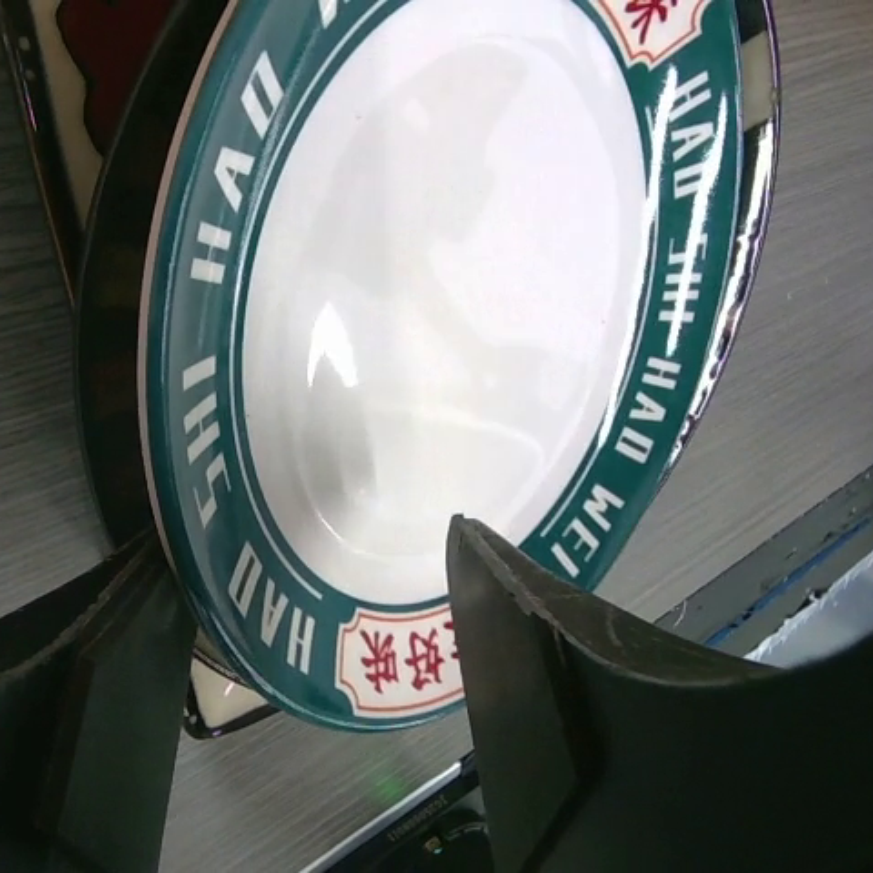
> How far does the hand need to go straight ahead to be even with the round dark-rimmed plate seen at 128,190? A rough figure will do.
Around 2 cm to go.
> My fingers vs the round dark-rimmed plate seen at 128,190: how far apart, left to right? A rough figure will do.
Just about 3 cm left.
